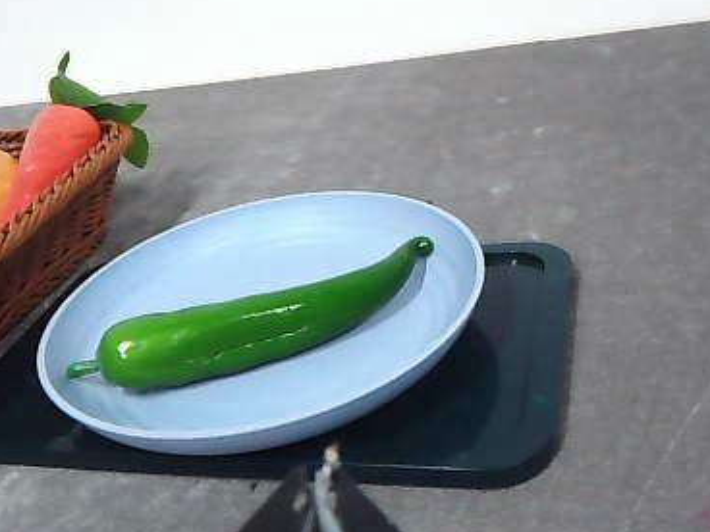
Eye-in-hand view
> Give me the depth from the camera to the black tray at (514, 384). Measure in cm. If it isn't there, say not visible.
33.7 cm
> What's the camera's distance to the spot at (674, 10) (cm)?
69.6 cm
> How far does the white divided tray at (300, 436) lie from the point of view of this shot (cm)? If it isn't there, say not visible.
not visible
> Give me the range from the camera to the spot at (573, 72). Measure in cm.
64.6 cm
